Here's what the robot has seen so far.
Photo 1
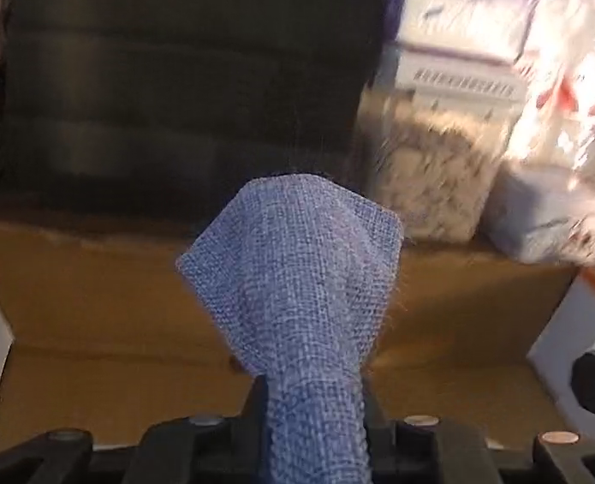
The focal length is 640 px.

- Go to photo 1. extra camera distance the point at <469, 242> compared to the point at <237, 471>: 0.42m.
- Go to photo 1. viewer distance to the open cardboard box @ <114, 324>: 0.30m.
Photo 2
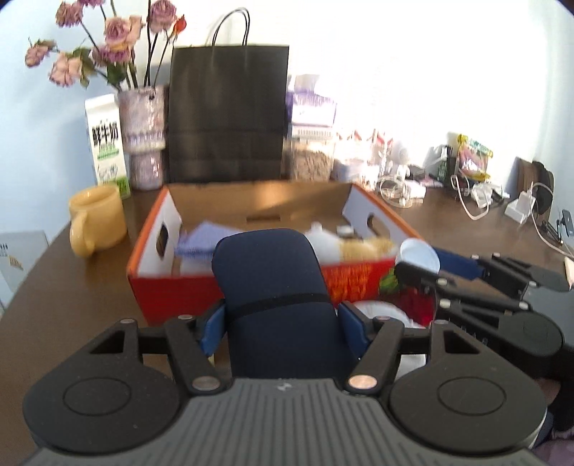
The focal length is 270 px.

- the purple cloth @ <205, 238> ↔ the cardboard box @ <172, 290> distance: 0.09m.
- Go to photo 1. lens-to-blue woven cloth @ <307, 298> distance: 0.14m.
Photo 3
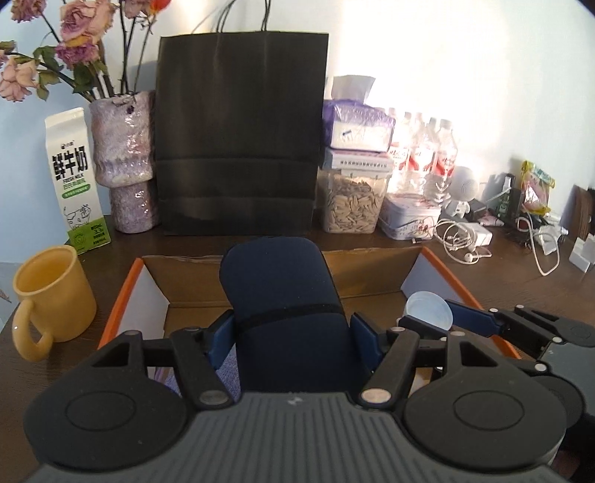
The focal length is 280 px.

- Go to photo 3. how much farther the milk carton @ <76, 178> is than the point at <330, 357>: 0.19m.
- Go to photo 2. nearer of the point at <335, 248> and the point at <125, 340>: The point at <125, 340>.
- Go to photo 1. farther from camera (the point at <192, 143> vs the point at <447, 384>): The point at <192, 143>.
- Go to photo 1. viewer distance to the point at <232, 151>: 0.45m.
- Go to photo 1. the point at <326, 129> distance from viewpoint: 0.45m.
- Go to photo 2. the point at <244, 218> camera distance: 0.46m.
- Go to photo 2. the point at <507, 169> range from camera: 0.85m.
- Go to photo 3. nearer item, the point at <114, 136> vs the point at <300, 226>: The point at <114, 136>.
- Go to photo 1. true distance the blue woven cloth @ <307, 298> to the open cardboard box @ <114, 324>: 0.19m.
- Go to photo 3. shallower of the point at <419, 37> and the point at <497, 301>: The point at <497, 301>.
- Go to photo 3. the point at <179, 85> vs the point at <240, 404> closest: The point at <240, 404>.
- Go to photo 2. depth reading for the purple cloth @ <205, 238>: 0.30m.
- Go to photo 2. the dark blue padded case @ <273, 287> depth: 0.14m.
